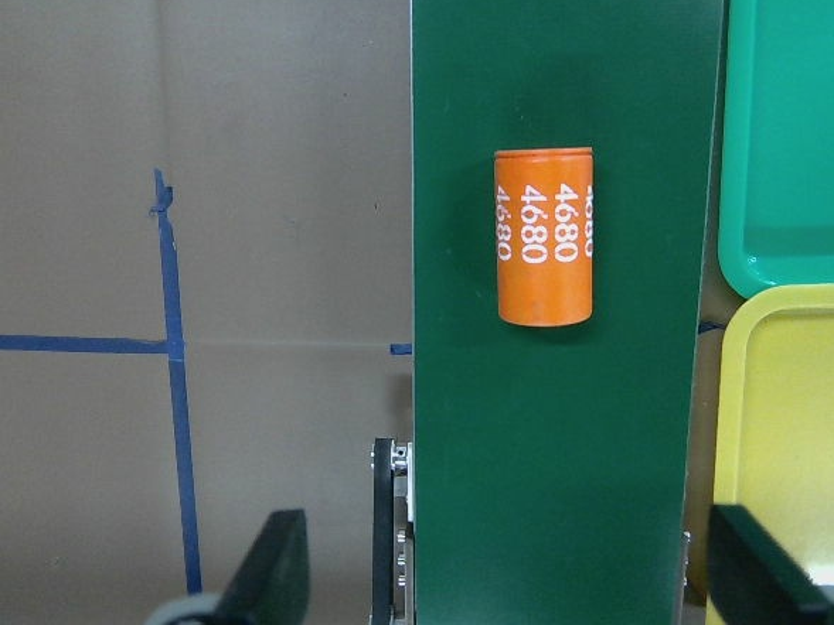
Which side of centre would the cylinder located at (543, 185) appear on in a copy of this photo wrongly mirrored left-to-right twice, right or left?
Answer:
Right.
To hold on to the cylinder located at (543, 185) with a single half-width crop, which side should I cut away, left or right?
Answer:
Left.
